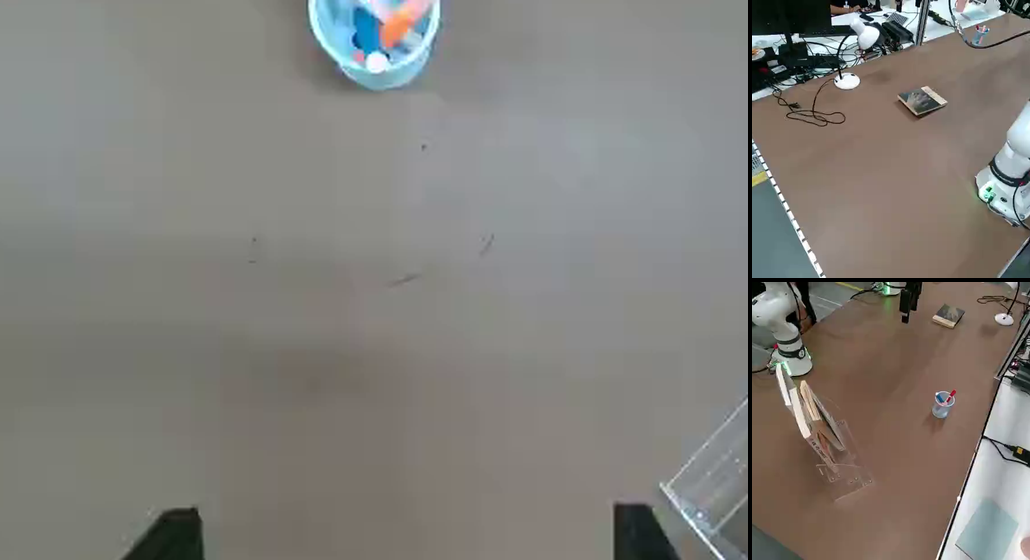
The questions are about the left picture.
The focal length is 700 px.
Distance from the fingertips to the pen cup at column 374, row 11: 424 millimeters.
